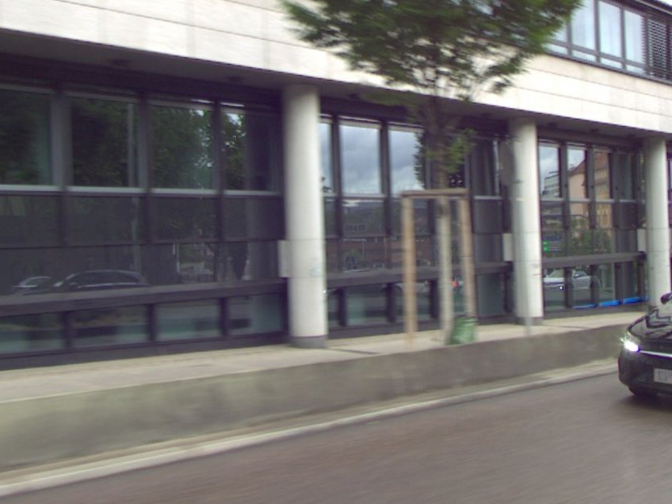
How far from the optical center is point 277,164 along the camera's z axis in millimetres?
15264

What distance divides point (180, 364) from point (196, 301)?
2.82 metres

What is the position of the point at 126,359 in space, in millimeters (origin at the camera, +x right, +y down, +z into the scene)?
(-3291, 1627, 12433)

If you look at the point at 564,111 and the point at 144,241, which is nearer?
the point at 144,241

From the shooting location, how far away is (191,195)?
13834 millimetres

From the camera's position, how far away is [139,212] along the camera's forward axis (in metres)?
13.1

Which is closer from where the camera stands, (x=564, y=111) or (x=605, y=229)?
(x=564, y=111)

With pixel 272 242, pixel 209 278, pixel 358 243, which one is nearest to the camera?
pixel 209 278

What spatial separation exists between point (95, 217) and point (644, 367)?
8.36 meters

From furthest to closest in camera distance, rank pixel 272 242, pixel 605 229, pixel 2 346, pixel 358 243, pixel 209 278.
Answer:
pixel 605 229 → pixel 358 243 → pixel 272 242 → pixel 209 278 → pixel 2 346

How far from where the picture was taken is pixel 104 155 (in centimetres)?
1708

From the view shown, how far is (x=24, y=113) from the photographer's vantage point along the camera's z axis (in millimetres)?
12925

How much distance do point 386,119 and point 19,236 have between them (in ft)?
33.6

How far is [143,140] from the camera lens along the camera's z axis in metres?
15.9

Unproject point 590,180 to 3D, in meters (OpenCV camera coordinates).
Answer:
(7.40, -2.03, 23.78)

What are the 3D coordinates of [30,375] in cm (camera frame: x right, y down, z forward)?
(-424, 164, 1095)

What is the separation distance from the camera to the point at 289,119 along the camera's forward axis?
1463 cm

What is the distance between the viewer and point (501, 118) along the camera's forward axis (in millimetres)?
20291

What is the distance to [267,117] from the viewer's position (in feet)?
50.7

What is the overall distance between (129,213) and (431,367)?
6675 mm

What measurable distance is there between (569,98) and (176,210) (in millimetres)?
10992

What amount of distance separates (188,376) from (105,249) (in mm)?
3225
